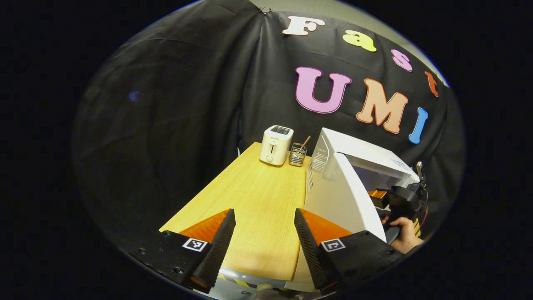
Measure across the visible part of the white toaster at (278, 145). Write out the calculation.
Physical size ≈ 12.5 cm
Opposite edges: (262, 141), (288, 148)
Apparent size = sqrt((288 - 262)^2 + (148 - 141)^2) = 27 px
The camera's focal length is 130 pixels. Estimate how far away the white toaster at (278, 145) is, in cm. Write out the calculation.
Distance = focal length * physical size / apparent size = 130 * 12.5 / 27 = 60.2 cm
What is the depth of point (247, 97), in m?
0.75
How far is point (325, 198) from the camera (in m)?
0.26
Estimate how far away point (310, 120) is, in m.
0.74
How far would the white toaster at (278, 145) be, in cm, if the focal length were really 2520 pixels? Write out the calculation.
Distance = focal length * physical size / apparent size = 2520 * 12.5 / 27 = 1166.7 cm
